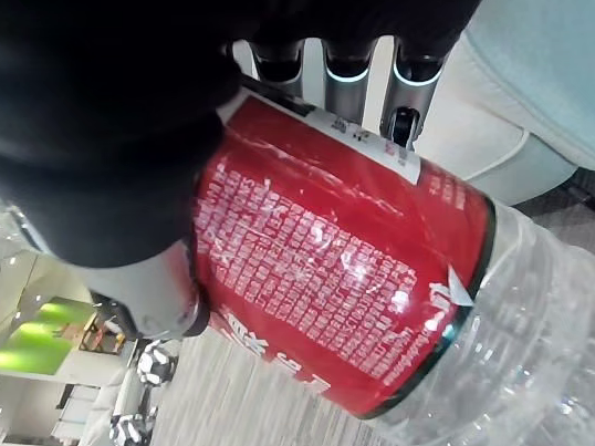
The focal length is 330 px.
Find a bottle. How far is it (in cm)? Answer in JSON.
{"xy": [409, 297], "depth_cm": 7.1}
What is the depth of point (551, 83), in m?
0.358
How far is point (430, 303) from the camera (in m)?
0.070
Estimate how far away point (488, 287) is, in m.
0.071
